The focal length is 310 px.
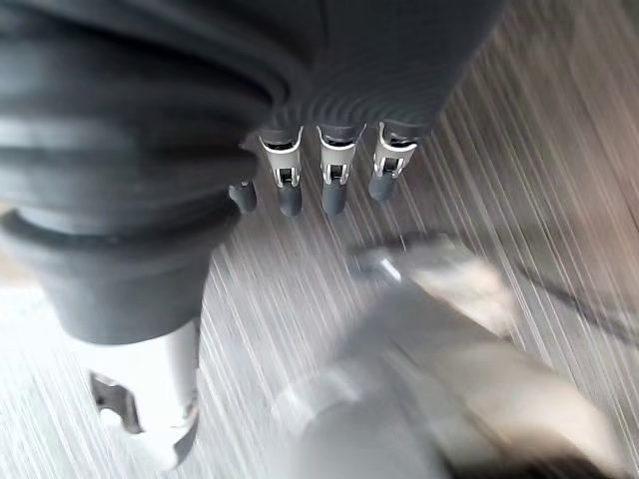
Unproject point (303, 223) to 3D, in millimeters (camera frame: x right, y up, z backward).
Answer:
(-3, 60, -585)

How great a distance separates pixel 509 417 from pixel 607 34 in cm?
78.3

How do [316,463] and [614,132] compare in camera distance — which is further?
[614,132]

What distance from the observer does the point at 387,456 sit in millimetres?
143

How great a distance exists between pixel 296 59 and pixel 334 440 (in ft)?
0.561

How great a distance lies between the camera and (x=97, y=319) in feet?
0.201

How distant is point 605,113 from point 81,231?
819 millimetres

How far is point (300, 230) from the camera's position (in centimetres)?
58.5

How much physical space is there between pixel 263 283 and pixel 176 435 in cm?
51.2

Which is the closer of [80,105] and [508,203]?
[80,105]

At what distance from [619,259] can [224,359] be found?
756 mm

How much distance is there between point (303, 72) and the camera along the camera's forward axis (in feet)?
0.226

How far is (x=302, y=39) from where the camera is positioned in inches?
2.40

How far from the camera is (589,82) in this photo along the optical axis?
22.28 inches

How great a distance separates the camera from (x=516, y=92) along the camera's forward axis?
568 mm

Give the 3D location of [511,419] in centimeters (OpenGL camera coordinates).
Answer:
(9.7, -7.7, -14.8)

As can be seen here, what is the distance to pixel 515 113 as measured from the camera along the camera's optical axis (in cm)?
57.0

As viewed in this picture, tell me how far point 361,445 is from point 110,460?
0.736 m

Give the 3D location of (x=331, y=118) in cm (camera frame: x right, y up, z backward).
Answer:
(0.8, 4.0, -9.2)

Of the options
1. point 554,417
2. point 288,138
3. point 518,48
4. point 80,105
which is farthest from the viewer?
point 518,48

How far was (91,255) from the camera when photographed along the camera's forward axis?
57 mm

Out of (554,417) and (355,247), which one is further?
(355,247)

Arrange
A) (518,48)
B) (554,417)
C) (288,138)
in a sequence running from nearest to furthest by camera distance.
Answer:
1. (288,138)
2. (554,417)
3. (518,48)
